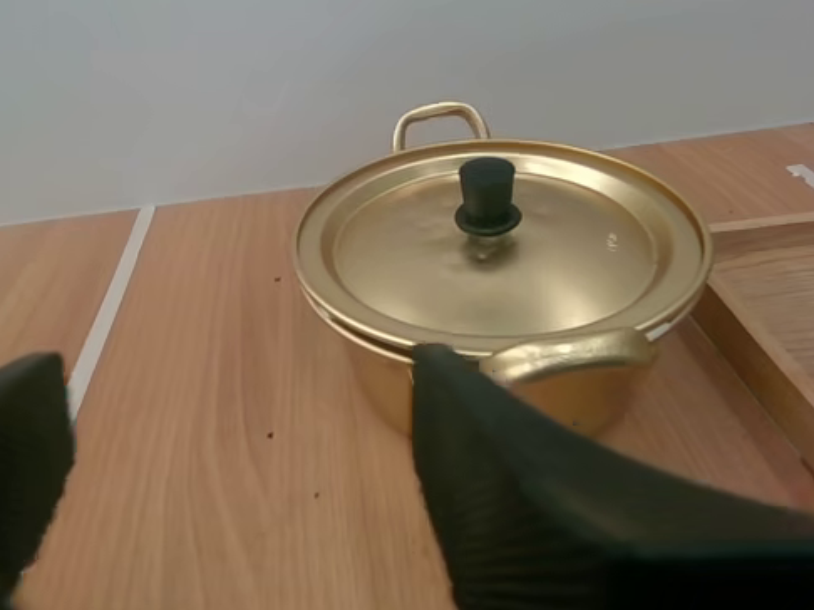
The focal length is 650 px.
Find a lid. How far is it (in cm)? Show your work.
Position in the image: (478, 247)
Edges: (324, 189), (679, 317)
Size in pixels = sqrt((679 - 324)^2 + (317 - 189)^2) = 377 px
True size ≈ 16.6 cm
Depth = focal length * true size / size in pixels = 650 * 16.6 / 377 = 28.6 cm
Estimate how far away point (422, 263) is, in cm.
26.8
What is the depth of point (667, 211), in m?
0.275
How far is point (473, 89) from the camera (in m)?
0.456
